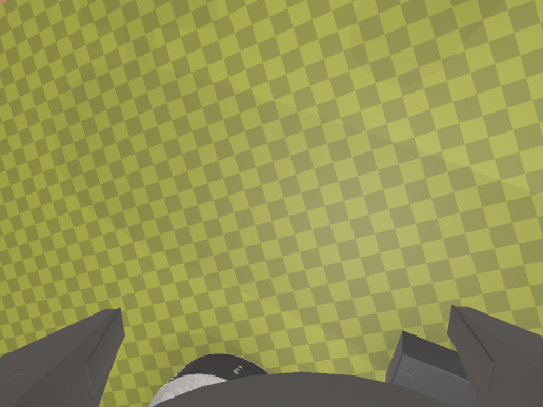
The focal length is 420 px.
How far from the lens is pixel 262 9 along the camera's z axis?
0.227 m

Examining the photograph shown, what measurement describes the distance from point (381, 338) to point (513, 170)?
0.346ft

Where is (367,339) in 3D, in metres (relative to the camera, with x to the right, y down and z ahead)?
(0.052, 0.074, 0.228)

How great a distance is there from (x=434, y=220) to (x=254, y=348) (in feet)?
0.411

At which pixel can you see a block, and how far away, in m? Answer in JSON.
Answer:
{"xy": [434, 374], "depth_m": 0.191}

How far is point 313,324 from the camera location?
0.775 feet

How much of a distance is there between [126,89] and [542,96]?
0.219 meters

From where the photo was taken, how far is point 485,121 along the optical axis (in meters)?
0.201

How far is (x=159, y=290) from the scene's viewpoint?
265 mm

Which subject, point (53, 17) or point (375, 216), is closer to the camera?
point (375, 216)

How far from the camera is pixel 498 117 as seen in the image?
199 millimetres

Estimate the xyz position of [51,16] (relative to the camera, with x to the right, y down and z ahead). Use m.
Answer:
(-0.139, -0.118, 0.268)

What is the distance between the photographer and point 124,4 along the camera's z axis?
9.91 inches

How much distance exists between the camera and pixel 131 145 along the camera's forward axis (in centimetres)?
26.0

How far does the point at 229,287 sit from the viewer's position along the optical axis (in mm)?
250

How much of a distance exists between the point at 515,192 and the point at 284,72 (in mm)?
128
